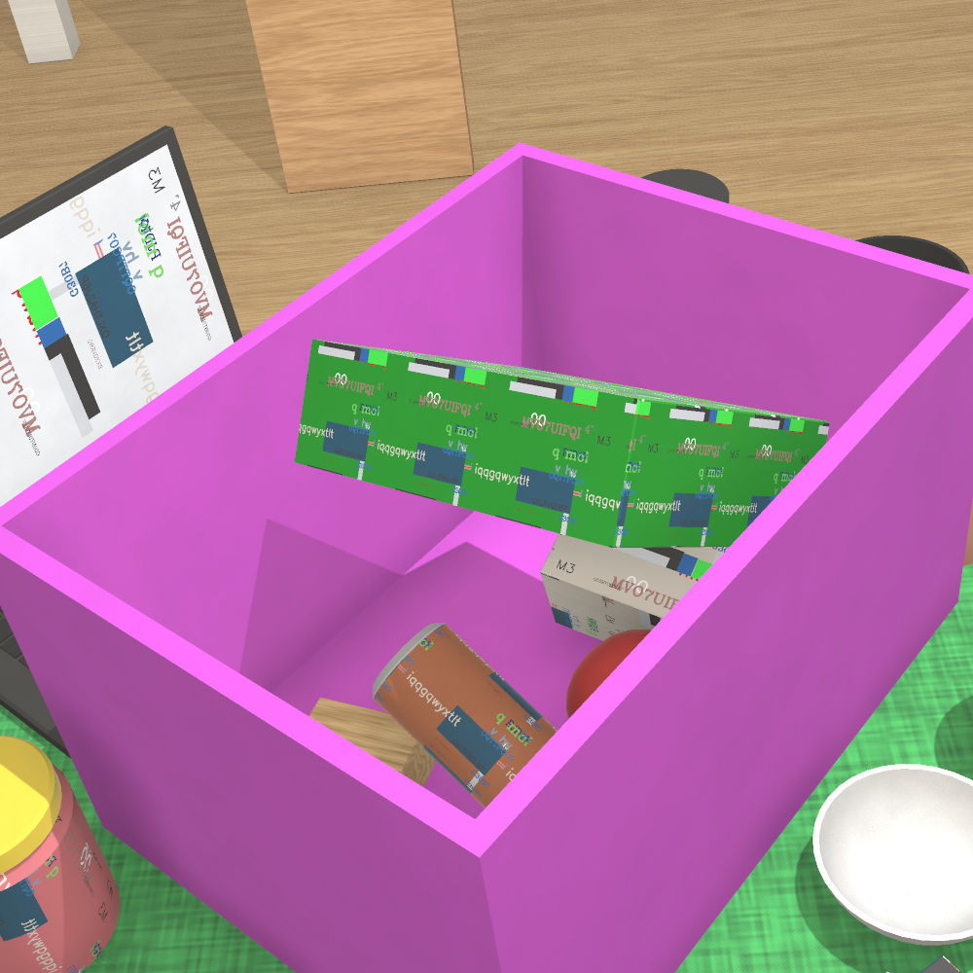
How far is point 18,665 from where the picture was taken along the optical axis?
35.00 inches

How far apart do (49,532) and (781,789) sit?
0.37m

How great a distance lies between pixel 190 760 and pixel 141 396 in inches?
17.46

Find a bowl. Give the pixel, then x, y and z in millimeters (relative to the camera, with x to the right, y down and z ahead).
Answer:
[901, 851], at (206, 181, 735)

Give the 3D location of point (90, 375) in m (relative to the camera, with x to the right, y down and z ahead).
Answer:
(-0.266, -0.075, 0.995)

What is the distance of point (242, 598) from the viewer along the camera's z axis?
812 mm

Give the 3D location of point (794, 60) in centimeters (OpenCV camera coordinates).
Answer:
(68.6, -94.9, 330.2)

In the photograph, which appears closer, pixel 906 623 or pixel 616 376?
pixel 906 623

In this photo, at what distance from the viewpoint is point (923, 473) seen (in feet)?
2.38

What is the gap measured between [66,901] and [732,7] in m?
3.24

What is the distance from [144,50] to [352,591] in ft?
10.41

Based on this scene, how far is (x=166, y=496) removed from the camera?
73.7 cm

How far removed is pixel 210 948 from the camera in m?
0.74

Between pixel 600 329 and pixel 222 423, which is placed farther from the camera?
pixel 600 329

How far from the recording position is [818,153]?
2.99m

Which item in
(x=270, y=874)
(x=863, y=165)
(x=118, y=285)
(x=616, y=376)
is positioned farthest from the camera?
(x=863, y=165)

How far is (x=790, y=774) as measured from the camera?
0.73 meters

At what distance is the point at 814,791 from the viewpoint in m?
0.77
